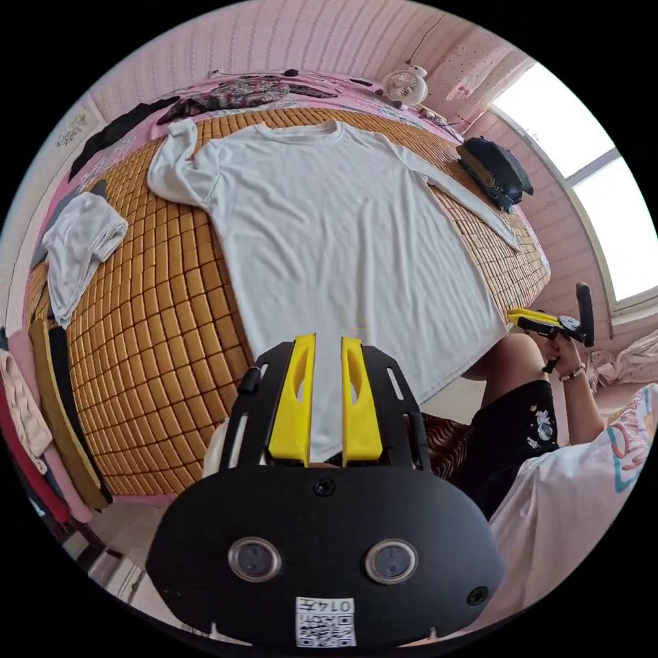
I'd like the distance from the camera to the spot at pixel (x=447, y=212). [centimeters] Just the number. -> 35.7
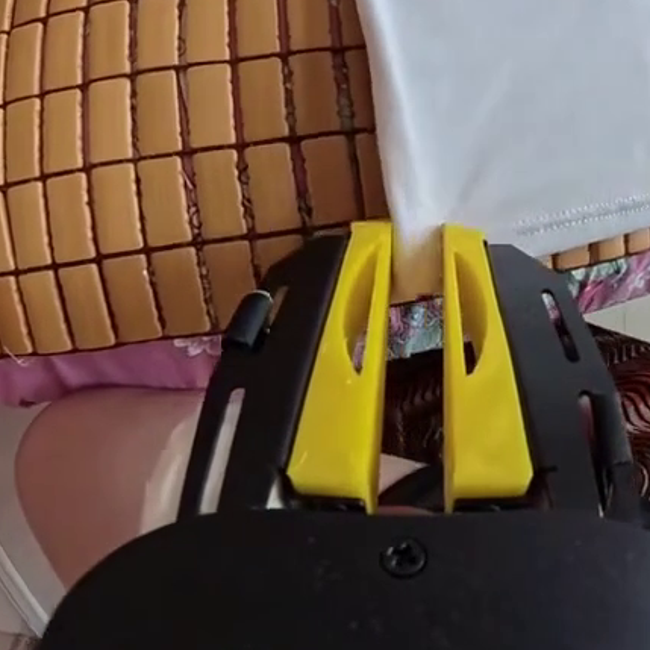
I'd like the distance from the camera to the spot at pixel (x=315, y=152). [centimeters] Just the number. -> 17.4
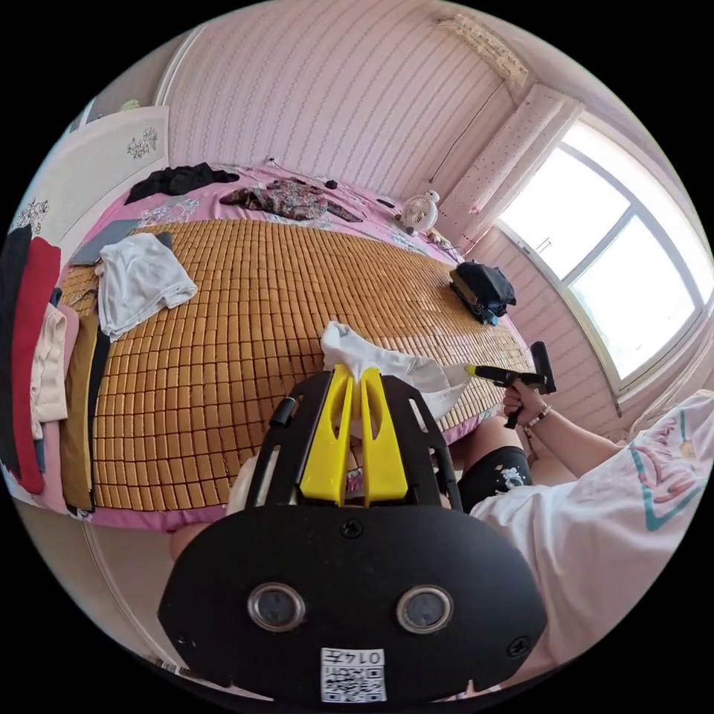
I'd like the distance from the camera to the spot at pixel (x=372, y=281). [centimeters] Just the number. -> 66.7
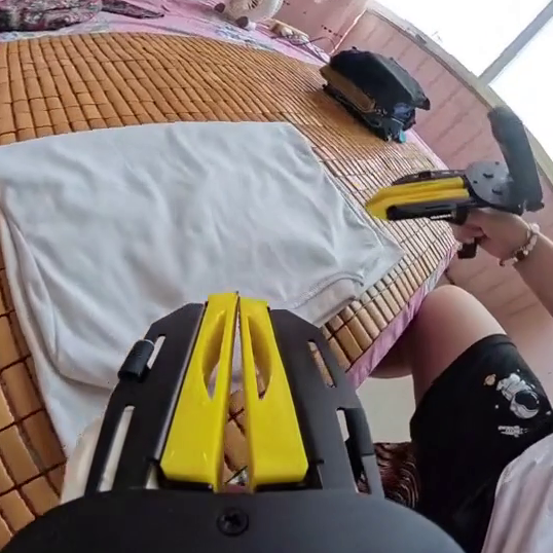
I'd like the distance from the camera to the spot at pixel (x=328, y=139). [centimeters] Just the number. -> 57.8
